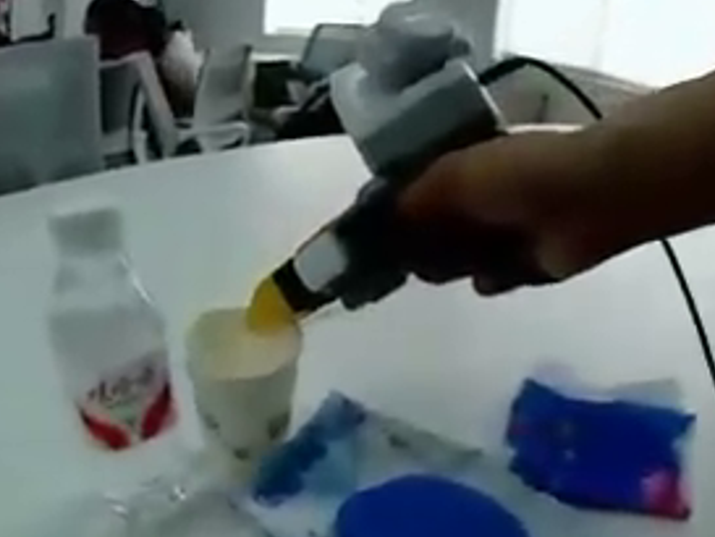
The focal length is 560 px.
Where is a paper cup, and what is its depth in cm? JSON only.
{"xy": [244, 368], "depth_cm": 27.8}
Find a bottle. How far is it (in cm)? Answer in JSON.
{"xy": [106, 320], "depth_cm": 20.8}
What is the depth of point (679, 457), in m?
0.343
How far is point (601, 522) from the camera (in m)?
0.304
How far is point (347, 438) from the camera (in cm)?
31.9
